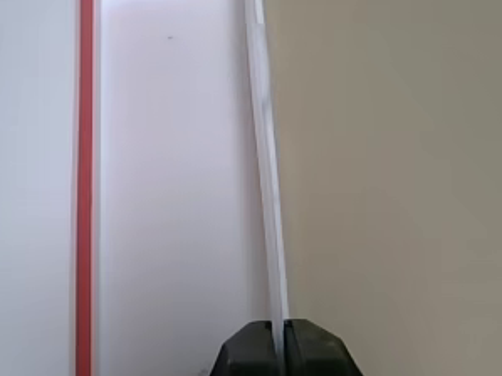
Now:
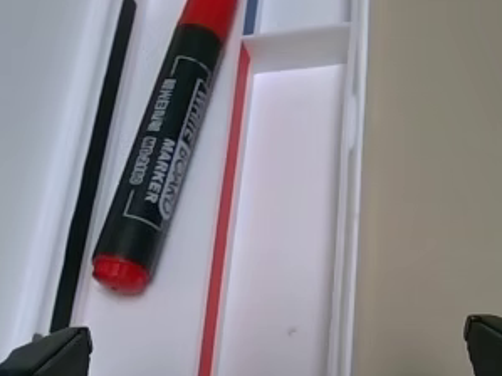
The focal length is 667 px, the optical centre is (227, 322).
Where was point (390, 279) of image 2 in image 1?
[333, 289]
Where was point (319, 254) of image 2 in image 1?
[231, 261]
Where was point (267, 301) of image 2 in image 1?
[164, 339]
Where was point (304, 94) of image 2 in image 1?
[180, 25]
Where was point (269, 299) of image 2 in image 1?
[166, 336]
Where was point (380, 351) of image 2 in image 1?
out of view
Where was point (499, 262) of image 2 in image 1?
[478, 253]
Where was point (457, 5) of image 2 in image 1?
out of view
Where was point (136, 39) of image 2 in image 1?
out of view
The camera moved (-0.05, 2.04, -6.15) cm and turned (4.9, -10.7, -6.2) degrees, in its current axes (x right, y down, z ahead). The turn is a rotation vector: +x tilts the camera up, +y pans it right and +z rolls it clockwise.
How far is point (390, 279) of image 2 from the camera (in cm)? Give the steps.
In image 1: (333, 289)
Lens distortion: small
With the camera's turn undone = (333, 289) rotated by (-4.9, 10.7, 6.2) degrees = (466, 365)
Shift in y = 365 − 279 = 86 px
Pixels from centre = 365 − 322 = 43 px
Depth = (focal length × move down − pixels from centre × move ahead) ÷ shift = (667 × 2.04 − 43 × (-6.15)) ÷ 86 = (1360.68 − (-264.45)) ÷ 86 = 1625.13 ÷ 86 = 18.9 cm
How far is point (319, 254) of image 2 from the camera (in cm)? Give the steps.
In image 1: (231, 261)
Lens distortion: small
With the camera's turn undone = (231, 261) rotated by (-4.9, 10.7, 6.2) degrees = (360, 325)
Shift in y = 325 − 254 = 71 px
Pixels from centre = 325 − 322 = 3 px
Depth = (focal length × move down − pixels from centre × move ahead) ÷ shift = (667 × 2.04 − 3 × (-6.15)) ÷ 71 = (1360.68 − (-18.45)) ÷ 71 = 1379.13 ÷ 71 = 19.4 cm
